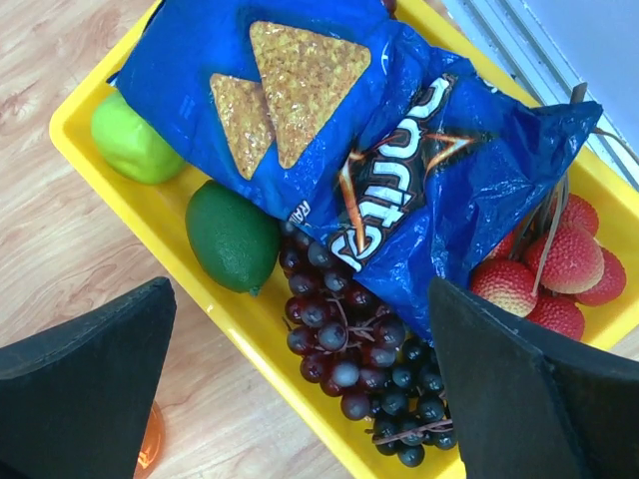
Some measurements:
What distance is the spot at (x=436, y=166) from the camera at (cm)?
Close to 25.0 centimetres.
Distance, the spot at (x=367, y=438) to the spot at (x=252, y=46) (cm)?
Around 25.8 centimetres, point to point.
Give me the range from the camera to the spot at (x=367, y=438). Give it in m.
0.294 metres from the camera.
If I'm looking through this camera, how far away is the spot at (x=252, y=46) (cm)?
Maybe 22.4 centimetres.
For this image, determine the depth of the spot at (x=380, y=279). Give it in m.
0.266 metres or so.
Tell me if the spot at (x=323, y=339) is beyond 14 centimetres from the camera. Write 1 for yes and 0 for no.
1
